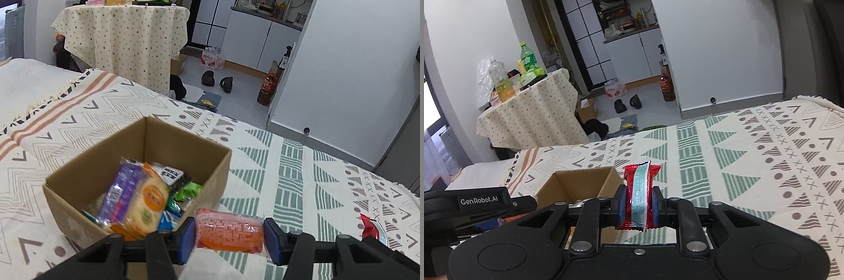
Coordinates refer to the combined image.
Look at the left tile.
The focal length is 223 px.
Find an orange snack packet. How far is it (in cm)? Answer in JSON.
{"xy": [229, 234], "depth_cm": 13.2}
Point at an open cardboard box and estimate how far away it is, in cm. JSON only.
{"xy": [216, 176], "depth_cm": 25.9}
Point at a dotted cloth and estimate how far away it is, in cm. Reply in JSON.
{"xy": [122, 39], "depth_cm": 60.6}
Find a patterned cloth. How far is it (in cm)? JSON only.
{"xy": [293, 173], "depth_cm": 46.2}
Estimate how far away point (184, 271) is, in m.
0.246
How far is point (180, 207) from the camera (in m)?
0.291
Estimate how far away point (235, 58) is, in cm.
239.5
